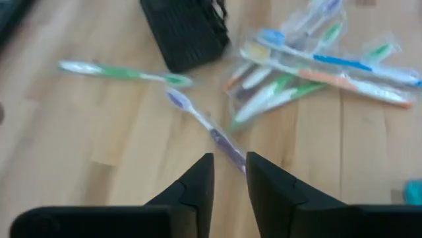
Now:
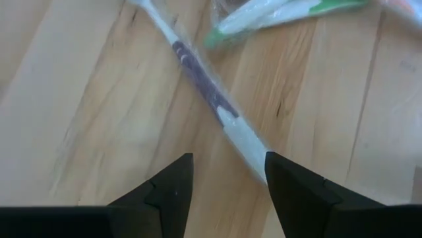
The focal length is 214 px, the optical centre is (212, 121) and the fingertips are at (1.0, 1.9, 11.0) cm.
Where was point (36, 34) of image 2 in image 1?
[129, 135]
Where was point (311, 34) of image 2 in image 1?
[296, 110]
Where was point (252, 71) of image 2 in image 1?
[261, 140]
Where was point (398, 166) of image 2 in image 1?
[378, 187]
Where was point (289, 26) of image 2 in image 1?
[280, 108]
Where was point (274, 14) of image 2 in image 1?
[269, 104]
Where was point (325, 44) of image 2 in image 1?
[306, 115]
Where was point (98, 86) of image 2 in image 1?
[167, 163]
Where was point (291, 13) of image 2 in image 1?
[280, 100]
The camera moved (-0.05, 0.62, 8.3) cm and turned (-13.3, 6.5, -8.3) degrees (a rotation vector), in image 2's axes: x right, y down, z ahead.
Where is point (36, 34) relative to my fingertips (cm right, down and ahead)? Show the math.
In image 1: (129, 135)
Lens distortion: small
With the camera's turn undone = (129, 135) rotated by (13.3, -6.5, 8.3) degrees = (100, 69)
Parallax in x = 100 - 36 = 64 px
Pixels from centre = 100 - 212 = -112 px
Depth = (focal length * move right - pixels from centre * move ahead) / parallax = (214 * (-0.05) - (-112) * 8.3) / 64 = (-10.7 - (-929.6)) / 64 = 918.9 / 64 = 14.4 cm
Right of the camera ~ -12.0 cm
Down from the camera ~ -5.9 cm
Offset = (right, down, depth) - fingertips = (-12.0, -5.9, 14.4) - (1.0, 1.9, 11.0) = (-13.0, -7.8, 3.4) cm
Is that point where the fingertips would close? no
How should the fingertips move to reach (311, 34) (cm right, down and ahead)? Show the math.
In image 1: (296, 110)
Lens distortion: small
With the camera's turn undone = (296, 110) rotated by (13.3, -6.5, 8.3) degrees = (276, 71)
Parallax in y = 71 - 34 = 37 px
Pixels from centre = 71 - 121 = -50 px
Depth = (focal length * move down - pixels from centre * move ahead) / parallax = (214 * 0.62 - (-50) * 8.3) / 37 = (132.68 - (-415)) / 37 = 547.68 / 37 = 14.8 cm
Right of the camera = (x - centre x) * depth / focal length = (311 - 212) * 14.8 / 214 = 6.8 cm
Down from the camera = (y - centre y) * depth / focal length = (34 - 121) * 14.8 / 214 = -6.0 cm
Offset = (right, down, depth) - fingertips = (6.8, -6.0, 14.8) - (1.0, 1.9, 11.0) = (5.8, -7.9, 3.8) cm
Is that point where the fingertips would close? no
